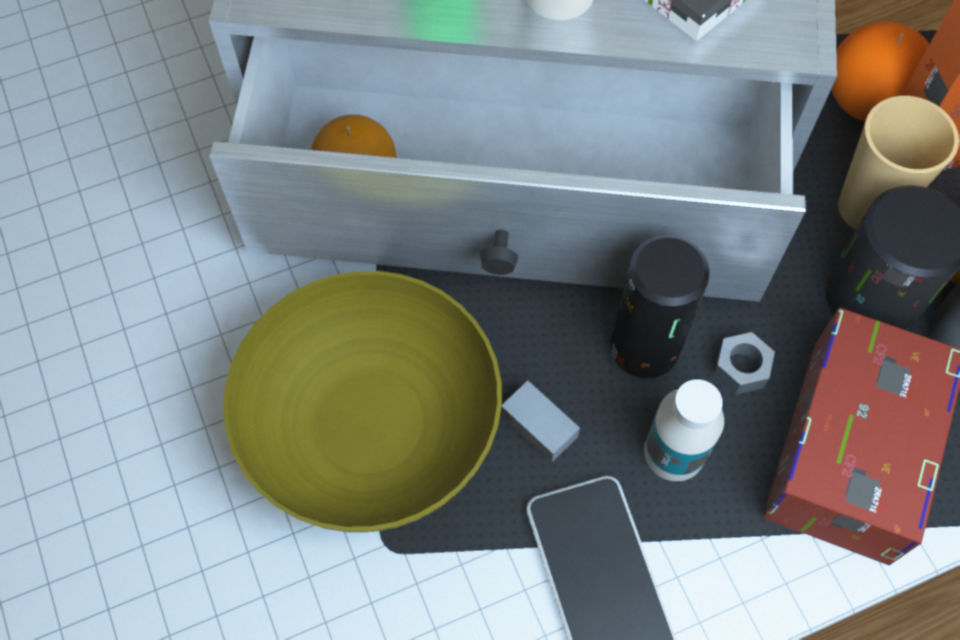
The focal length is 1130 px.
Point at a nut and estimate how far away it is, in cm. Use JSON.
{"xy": [751, 350], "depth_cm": 85.3}
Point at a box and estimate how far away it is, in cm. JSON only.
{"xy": [867, 438], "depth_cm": 76.4}
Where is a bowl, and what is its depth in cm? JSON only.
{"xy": [362, 401], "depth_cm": 84.4}
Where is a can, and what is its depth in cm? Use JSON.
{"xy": [898, 256], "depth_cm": 77.4}
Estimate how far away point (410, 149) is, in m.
0.925
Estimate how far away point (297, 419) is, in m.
0.836
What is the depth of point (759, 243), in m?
0.788
